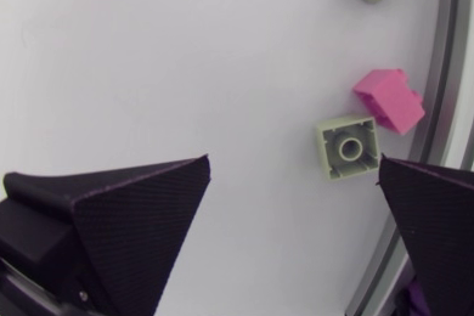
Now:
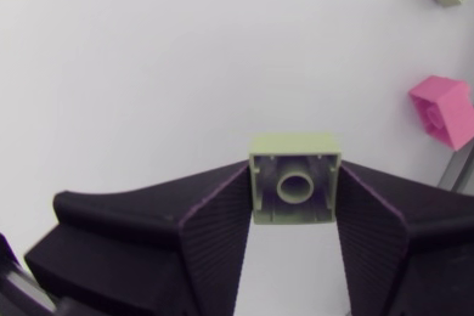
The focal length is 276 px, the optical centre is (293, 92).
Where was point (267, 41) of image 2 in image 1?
[215, 65]
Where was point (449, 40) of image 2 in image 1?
[385, 34]
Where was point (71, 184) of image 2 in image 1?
hidden
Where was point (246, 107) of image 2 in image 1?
[206, 125]
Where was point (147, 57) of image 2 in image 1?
[119, 94]
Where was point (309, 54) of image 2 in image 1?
[252, 70]
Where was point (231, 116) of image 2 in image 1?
[195, 134]
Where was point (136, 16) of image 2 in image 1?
[106, 59]
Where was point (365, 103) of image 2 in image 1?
[311, 106]
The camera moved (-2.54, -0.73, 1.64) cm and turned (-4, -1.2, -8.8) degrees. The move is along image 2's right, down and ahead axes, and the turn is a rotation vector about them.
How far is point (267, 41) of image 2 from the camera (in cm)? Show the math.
In image 1: (215, 65)
Lens distortion: small
Without the rotation = (215, 65) rotated by (4, 1.2, 8.8) degrees = (227, 34)
Parallax in x = 227 - 267 = -40 px
Pixels from centre = 227 - 293 = -66 px
Depth = (focal length * move right - pixels from centre * move ahead) / parallax = (276 * (-2.54) - (-66) * 1.64) / (-40) = (-701.04 - (-108.24)) / (-40) = -592.8 / (-40) = 14.8 cm
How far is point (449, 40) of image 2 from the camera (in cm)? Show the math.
In image 1: (385, 34)
Lens distortion: too large to triangulate
Estimated depth: about 14.4 cm
